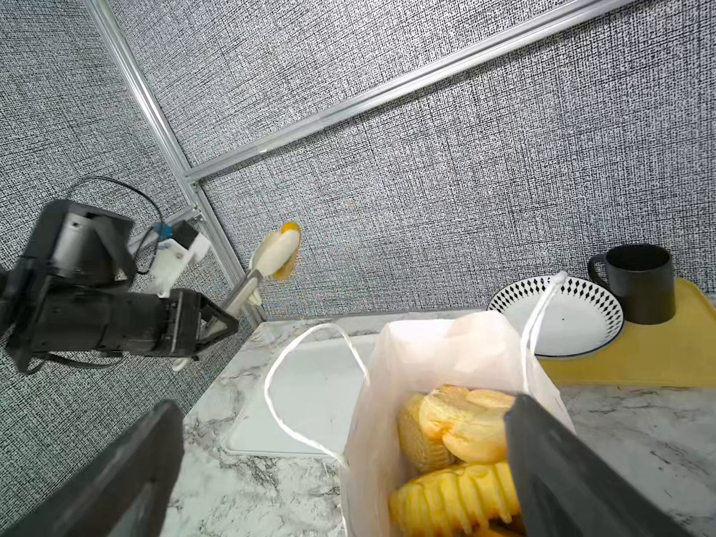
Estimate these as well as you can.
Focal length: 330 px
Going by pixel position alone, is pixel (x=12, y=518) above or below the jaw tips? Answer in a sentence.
Pixel (x=12, y=518) appears below the jaw tips in the picture.
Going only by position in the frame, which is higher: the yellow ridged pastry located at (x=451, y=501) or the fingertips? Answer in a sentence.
In the frame, the fingertips appear higher than the yellow ridged pastry located at (x=451, y=501).
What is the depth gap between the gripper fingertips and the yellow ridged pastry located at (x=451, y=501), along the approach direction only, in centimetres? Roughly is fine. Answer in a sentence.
In the pointing direction, the distance still to close between the jaws and the yellow ridged pastry located at (x=451, y=501) is 8 centimetres.
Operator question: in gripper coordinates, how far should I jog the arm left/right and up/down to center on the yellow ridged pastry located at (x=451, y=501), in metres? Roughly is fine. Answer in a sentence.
It's 0.09 metres right and 0.21 metres down in the gripper's frame.
